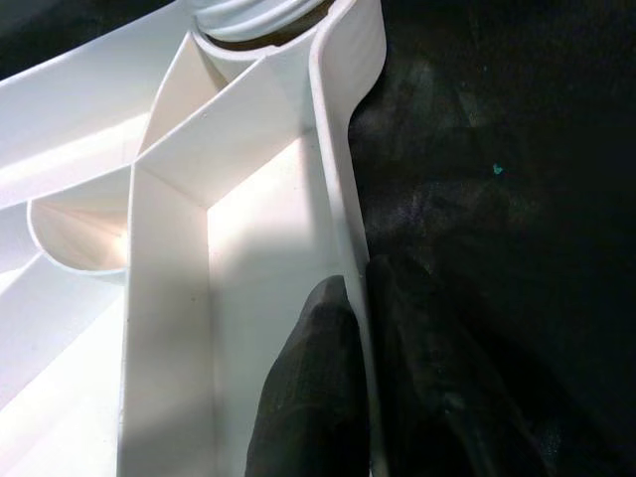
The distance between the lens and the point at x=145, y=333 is 11 centimeters.
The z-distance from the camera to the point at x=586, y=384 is 8 centimeters.
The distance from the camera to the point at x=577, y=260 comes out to 9 centimeters.
